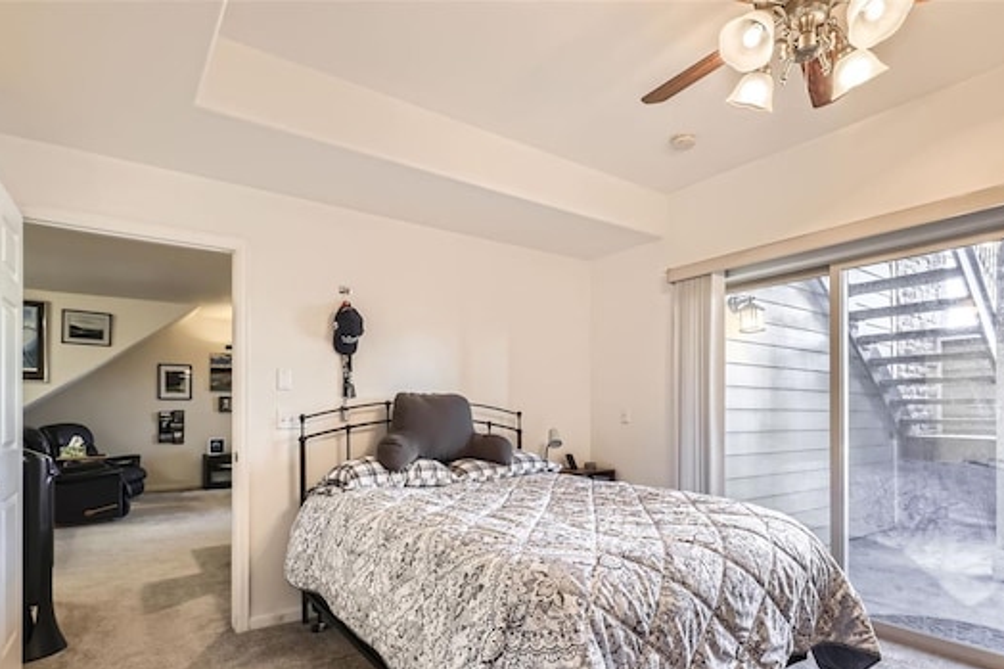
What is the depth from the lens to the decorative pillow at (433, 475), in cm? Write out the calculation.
Opposite edges: (405, 478), (456, 476)
Actual span across the view ≈ 28.5 cm
Span in the image = √((456 − 405)² + (478 − 476)²) = 51 px
Focal length ≈ 570 px
Depth = focal length × actual span / span in the image = 570 × 28.5 / 51 = 318.5 cm
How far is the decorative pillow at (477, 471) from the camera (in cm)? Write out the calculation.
Opposite edges: (451, 471), (512, 468)
Actual span across the view ≈ 35.5 cm
Span in the image = √((512 − 451)² + (471 − 468)²) = 61 px
Depth = focal length × actual span / span in the image = 570 × 35.5 / 61 = 331.7 cm
